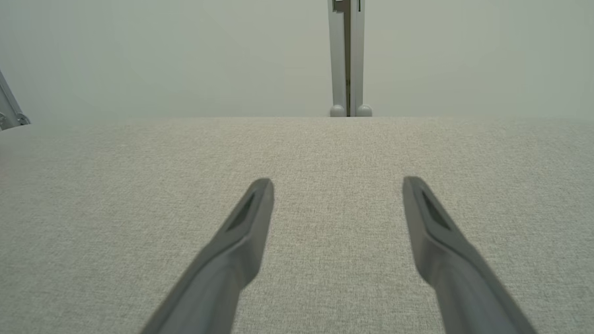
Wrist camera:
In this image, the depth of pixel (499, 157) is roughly 14 inches.
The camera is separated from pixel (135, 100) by 37 inches.
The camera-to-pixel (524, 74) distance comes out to 28 inches.
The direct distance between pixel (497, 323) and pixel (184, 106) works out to 38 inches.
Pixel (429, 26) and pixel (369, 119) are 15 inches apart.
